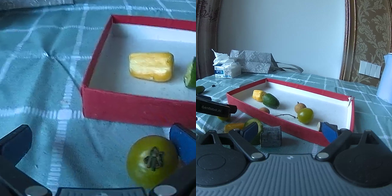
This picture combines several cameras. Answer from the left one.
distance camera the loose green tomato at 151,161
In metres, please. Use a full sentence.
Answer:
The loose green tomato at 151,161 sits 0.113 m from the camera.
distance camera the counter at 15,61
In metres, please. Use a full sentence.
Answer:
The counter at 15,61 sits 0.274 m from the camera.
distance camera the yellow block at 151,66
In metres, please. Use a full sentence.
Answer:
The yellow block at 151,66 sits 0.224 m from the camera.
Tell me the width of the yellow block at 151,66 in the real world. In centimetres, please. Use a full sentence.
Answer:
Side to side, the width of the yellow block at 151,66 is about 3.0 cm.
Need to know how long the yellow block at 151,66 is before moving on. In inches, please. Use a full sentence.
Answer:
The length of the yellow block at 151,66 is about 1.9 in.
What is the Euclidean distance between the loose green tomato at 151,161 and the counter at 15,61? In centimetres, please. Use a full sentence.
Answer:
The loose green tomato at 151,161 and the counter at 15,61 are 22.4 cm apart.
